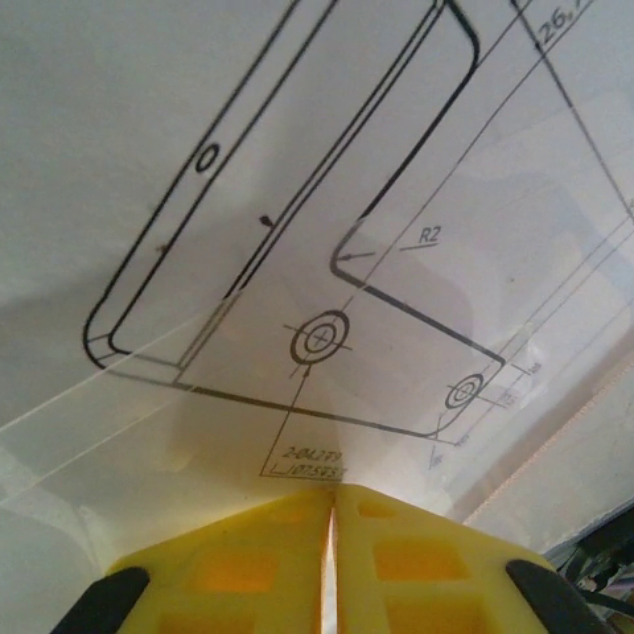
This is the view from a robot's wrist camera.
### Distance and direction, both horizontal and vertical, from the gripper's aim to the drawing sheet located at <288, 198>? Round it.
0.00 m left, 0.06 m up

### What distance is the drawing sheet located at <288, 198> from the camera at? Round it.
Approx. 0.05 m

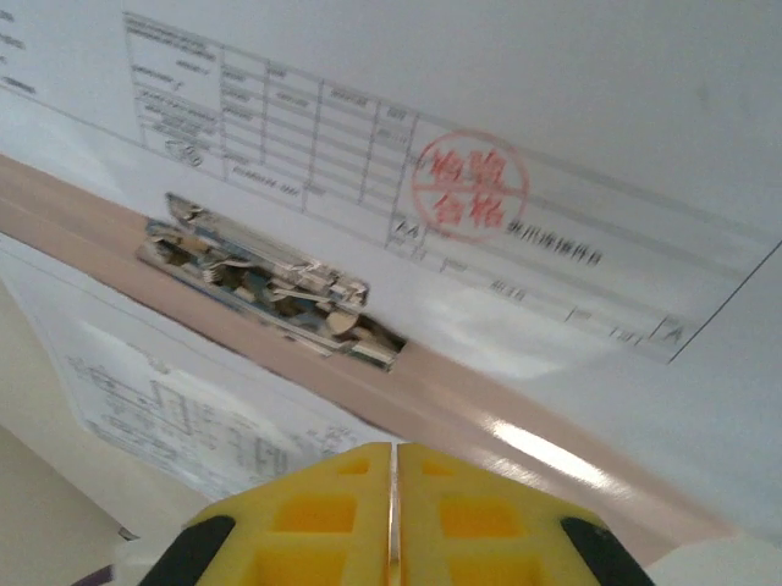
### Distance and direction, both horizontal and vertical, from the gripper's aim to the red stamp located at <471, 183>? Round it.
0.02 m right, 0.05 m up

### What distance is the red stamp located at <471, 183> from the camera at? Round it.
Approx. 0.10 m

